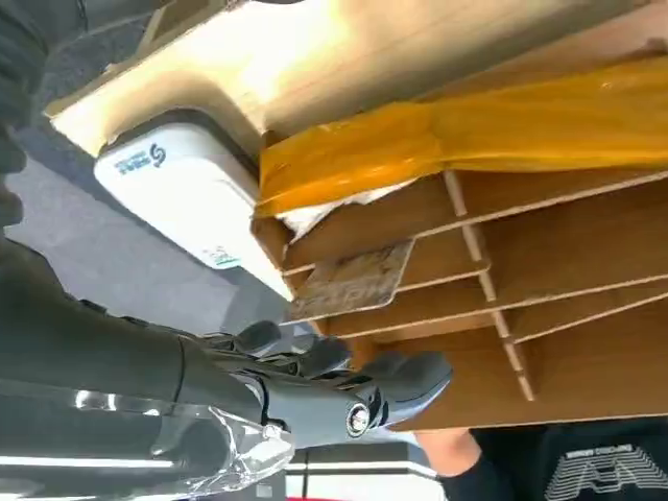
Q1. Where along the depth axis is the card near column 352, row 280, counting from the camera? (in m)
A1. 0.203 m

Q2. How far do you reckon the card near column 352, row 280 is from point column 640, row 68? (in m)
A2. 0.145 m

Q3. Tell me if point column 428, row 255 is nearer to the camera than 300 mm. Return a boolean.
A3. true

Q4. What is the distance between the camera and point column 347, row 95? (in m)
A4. 0.242 m

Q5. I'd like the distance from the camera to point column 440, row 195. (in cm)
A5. 21.0 cm

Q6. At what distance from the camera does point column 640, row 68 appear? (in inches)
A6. 7.2 in

